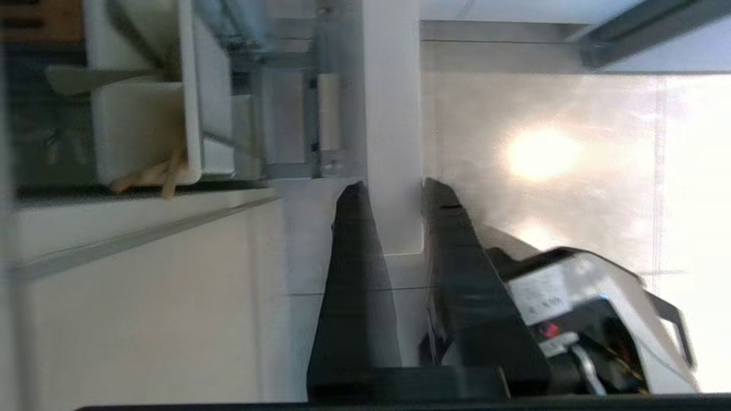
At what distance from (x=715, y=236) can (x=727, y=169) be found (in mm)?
181

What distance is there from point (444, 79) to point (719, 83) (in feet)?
2.442

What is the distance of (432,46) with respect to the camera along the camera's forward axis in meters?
0.873

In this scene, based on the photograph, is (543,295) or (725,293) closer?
(543,295)

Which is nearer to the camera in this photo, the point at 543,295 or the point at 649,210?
the point at 543,295

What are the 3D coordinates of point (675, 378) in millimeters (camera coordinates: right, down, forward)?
(600, 322, 706)

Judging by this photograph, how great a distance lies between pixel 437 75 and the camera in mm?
881

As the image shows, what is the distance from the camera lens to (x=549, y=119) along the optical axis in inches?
36.25

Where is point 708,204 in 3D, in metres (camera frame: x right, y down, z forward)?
(0.919, -0.019, 0.979)

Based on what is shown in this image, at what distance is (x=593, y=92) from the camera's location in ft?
3.035

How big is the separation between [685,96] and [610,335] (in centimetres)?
66.9

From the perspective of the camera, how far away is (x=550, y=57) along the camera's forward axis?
0.908 metres

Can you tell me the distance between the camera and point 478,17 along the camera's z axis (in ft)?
2.496

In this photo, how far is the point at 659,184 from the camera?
960 mm

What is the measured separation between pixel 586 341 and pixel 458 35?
745 mm

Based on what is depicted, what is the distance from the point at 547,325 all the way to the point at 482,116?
497 millimetres

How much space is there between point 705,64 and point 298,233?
105.4cm

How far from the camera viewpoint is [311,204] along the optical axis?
881 mm

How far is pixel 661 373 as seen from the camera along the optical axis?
708mm

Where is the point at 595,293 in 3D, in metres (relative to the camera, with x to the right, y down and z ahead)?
(0.441, 0.157, 0.701)
